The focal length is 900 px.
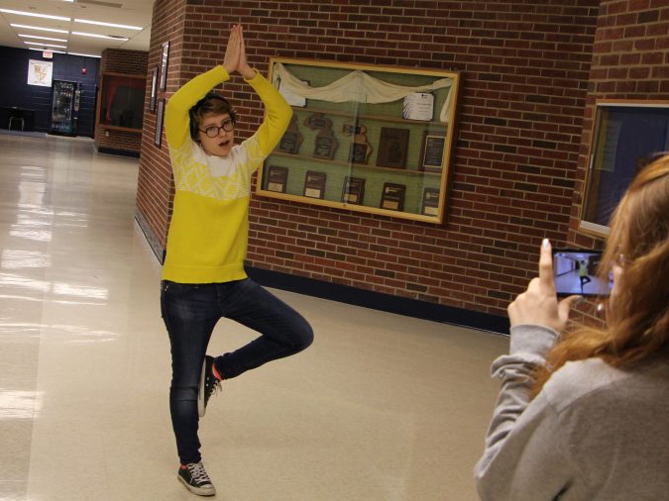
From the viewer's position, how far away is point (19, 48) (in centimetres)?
3726

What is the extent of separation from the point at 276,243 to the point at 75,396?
3.75m

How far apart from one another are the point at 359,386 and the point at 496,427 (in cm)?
393

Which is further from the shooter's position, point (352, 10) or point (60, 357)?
point (352, 10)

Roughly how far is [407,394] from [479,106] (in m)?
2.96

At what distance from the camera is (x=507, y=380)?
139 centimetres

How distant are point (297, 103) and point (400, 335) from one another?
93.6 inches

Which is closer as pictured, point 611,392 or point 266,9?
point 611,392

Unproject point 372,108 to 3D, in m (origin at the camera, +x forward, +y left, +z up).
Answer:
(7.66, -0.32, 1.22)

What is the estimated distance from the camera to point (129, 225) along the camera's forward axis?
462 inches

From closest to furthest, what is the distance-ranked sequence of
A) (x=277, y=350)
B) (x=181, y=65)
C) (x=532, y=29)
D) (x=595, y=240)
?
1. (x=277, y=350)
2. (x=595, y=240)
3. (x=532, y=29)
4. (x=181, y=65)

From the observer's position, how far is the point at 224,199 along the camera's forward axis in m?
3.49

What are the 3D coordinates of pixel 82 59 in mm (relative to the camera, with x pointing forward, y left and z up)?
(37561, 10495, 7956)

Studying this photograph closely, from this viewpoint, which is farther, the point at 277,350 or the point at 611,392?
the point at 277,350

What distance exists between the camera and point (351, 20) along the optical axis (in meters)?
7.67

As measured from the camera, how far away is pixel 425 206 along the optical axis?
750 cm

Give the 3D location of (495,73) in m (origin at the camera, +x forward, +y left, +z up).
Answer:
(7.17, -1.29, 1.42)

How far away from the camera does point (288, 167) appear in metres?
8.03

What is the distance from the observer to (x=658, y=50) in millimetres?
4302

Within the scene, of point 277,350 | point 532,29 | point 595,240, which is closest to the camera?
point 277,350

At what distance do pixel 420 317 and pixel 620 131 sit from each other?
3.32m

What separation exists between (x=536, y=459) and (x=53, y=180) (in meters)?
16.3

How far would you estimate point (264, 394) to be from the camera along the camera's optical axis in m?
4.91
